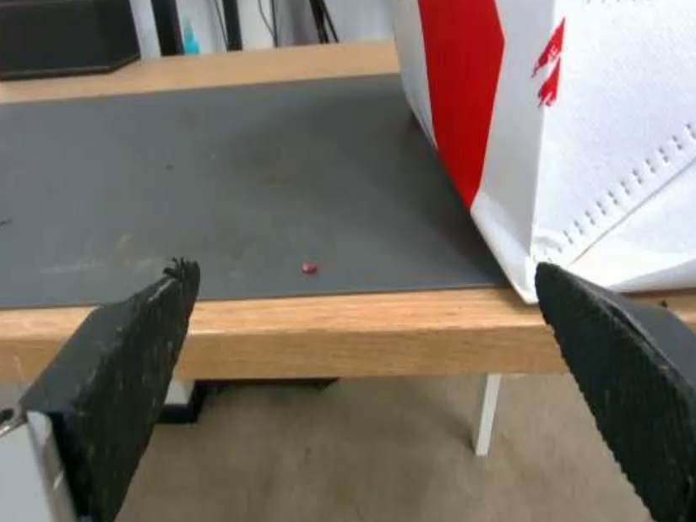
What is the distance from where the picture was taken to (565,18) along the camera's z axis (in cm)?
16.4

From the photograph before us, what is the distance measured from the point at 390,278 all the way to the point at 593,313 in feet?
0.47

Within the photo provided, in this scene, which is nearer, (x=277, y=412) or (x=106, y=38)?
(x=106, y=38)

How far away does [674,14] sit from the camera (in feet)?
0.54

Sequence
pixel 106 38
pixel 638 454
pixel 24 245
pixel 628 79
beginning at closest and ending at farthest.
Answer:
pixel 638 454 < pixel 628 79 < pixel 24 245 < pixel 106 38

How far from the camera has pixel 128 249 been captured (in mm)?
270

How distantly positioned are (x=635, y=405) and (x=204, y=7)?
1448 mm

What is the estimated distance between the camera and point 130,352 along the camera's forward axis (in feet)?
0.28

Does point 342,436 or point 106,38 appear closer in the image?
point 106,38

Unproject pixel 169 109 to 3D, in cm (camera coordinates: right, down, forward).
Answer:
(-21.8, -13.9, 49.7)

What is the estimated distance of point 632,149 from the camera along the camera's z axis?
7.19 inches

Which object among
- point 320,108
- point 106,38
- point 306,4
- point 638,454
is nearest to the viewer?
point 638,454

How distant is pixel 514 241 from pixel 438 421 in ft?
3.28

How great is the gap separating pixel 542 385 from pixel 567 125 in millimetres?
1205

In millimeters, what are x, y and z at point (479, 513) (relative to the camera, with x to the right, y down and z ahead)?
(304, 441, 945)

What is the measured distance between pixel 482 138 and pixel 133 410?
0.18 meters

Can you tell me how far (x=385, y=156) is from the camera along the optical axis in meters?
0.36

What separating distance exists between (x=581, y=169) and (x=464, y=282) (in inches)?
2.85

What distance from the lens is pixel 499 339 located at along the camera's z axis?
0.716 ft

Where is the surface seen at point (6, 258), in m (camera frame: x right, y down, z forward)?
(-0.231, -0.001, 0.269)

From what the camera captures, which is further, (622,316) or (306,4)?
(306,4)

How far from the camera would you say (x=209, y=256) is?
0.26 m

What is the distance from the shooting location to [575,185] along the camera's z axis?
190 mm
